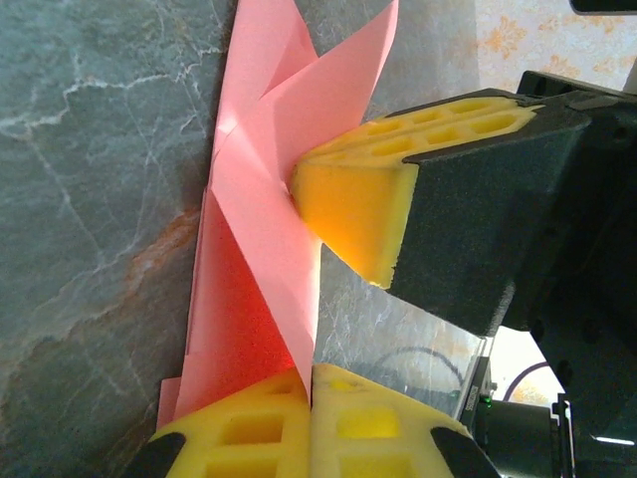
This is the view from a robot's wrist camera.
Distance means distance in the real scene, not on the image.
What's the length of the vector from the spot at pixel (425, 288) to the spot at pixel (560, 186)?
3.8 centimeters
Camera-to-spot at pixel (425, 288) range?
10.0 centimeters
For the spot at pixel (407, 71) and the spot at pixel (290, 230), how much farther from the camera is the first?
12.5 centimeters
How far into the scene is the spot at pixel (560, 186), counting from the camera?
8.6 centimeters
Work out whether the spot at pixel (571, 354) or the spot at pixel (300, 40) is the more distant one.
The spot at pixel (300, 40)
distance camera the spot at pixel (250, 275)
9.7 centimeters
